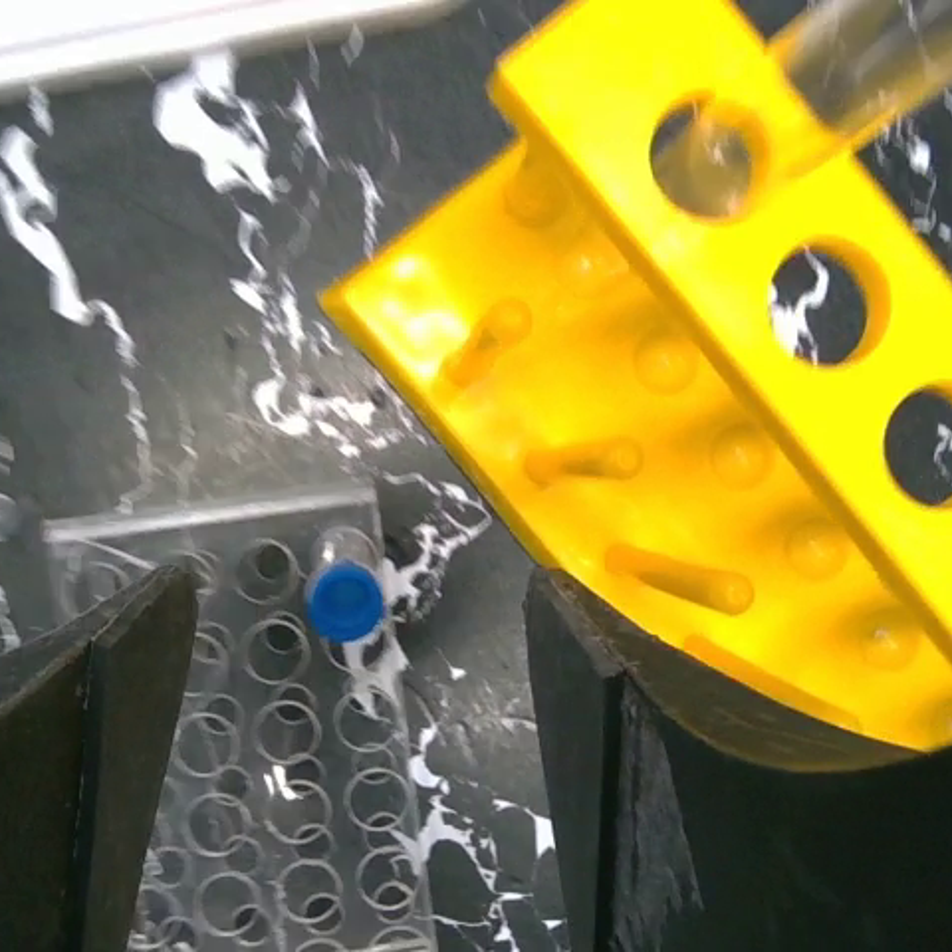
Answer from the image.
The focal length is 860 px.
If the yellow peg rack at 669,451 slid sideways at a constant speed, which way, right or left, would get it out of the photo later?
left
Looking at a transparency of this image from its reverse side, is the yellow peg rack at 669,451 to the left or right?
left
